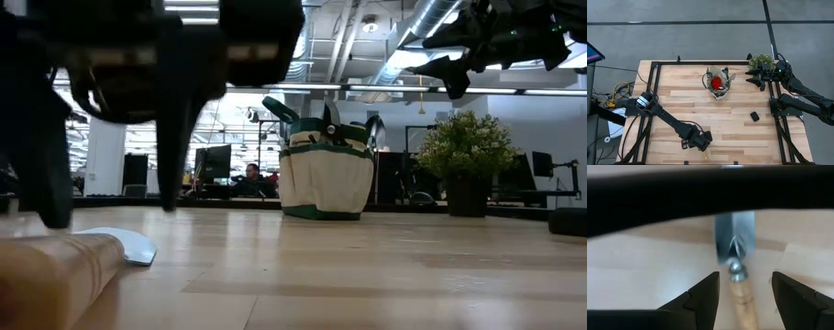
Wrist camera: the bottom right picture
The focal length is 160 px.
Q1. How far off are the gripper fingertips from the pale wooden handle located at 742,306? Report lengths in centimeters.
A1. About 6.2 cm

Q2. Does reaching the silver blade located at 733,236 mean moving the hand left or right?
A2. Left

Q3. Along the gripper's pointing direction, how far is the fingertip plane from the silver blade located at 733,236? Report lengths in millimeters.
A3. About 21 mm

